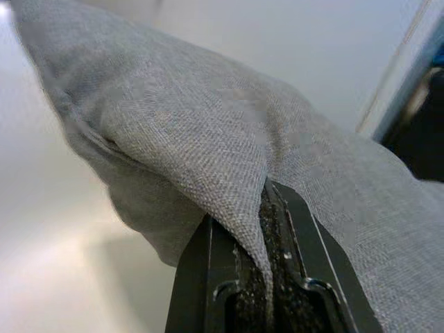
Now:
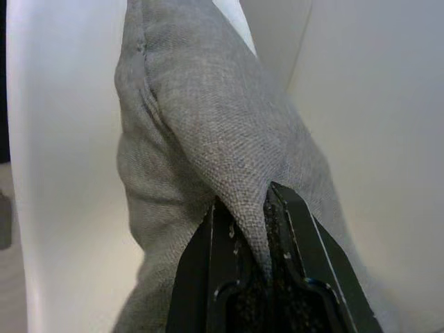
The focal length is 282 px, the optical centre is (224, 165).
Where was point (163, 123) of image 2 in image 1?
moved
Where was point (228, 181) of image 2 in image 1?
moved
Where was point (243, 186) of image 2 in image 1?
moved
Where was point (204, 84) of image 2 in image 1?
moved
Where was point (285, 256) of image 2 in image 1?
on the gripper
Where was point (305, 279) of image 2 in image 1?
on the gripper
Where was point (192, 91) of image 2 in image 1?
moved
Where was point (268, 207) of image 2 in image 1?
on the gripper
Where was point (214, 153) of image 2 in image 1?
moved
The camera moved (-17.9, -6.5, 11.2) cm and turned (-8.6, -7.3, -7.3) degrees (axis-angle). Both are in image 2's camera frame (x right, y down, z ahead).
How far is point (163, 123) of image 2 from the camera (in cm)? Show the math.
Same point in image 1: it moved, so can't triangulate
Depth by eye: about 11.7 cm
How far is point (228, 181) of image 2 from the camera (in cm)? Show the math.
Same point in image 1: it moved, so can't triangulate
Depth by eye: about 7.6 cm
